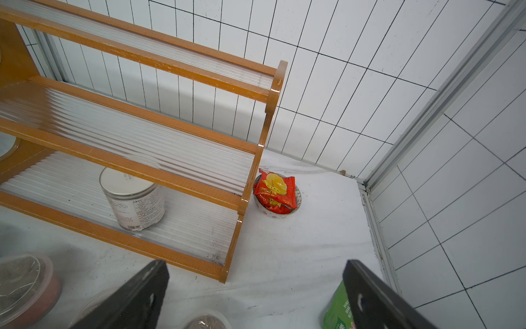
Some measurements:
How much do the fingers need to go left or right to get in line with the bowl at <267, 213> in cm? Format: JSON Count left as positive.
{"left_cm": -2.3}

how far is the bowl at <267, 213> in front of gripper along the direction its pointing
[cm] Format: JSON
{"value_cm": 26.1}

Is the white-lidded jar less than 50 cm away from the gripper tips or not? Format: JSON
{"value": true}

